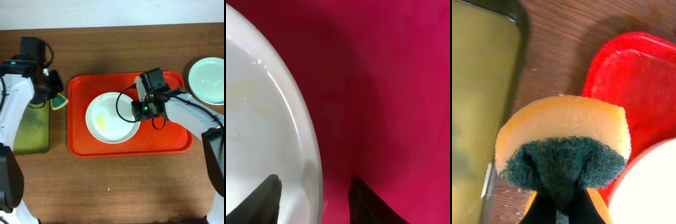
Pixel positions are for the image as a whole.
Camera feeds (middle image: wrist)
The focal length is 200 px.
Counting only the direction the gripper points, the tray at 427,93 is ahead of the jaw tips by 1.8 centimetres.
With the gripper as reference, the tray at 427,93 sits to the right.
